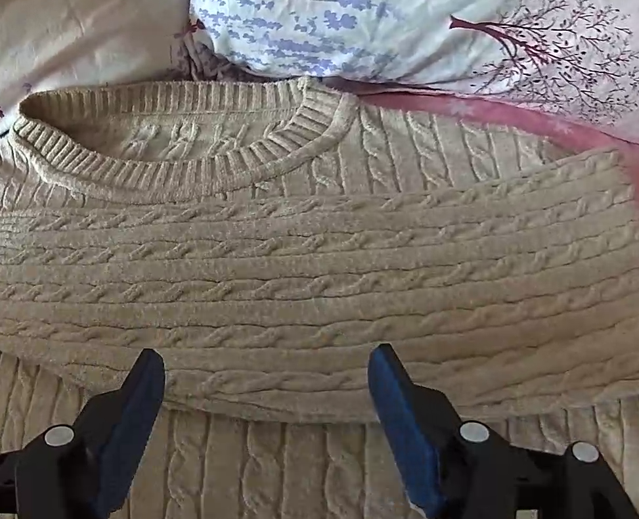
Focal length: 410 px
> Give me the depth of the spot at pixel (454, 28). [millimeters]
Roughly 176 millimeters
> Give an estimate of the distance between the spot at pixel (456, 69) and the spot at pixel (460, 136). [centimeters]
Roughly 3.9 centimeters
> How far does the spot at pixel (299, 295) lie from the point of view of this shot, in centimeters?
Roughly 16.0 centimeters
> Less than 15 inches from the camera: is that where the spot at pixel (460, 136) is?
Yes
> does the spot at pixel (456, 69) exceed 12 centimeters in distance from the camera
Yes
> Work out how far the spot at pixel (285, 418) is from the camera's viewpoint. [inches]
Roughly 5.2 inches
